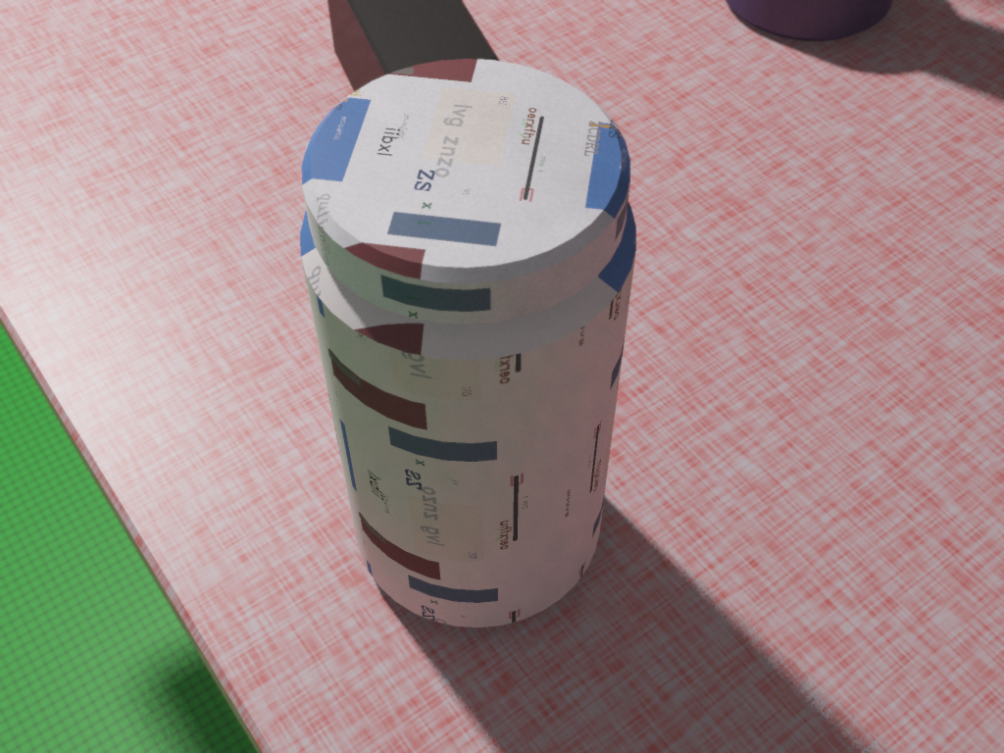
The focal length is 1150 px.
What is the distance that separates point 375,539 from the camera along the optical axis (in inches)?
11.39

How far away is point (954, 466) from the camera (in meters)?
0.342

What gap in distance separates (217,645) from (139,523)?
47 mm

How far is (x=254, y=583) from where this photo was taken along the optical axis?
318 millimetres

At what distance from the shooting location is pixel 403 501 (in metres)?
0.262

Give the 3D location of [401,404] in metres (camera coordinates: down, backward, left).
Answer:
(0.006, -0.231, 0.020)

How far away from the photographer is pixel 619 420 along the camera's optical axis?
0.353m

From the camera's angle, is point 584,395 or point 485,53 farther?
point 485,53

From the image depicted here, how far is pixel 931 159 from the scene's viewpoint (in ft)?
1.397

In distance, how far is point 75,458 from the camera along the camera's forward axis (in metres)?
1.148

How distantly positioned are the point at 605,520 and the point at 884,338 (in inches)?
4.56

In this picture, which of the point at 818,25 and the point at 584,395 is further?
the point at 818,25

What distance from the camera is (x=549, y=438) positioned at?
24.3 centimetres

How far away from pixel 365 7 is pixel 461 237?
8.90 inches

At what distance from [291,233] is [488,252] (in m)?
0.211

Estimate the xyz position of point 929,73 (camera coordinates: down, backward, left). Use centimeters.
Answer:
(-12.0, -45.7, -16.9)

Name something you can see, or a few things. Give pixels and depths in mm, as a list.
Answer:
- jar [471, 327]: 215 mm

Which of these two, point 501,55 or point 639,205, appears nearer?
point 639,205
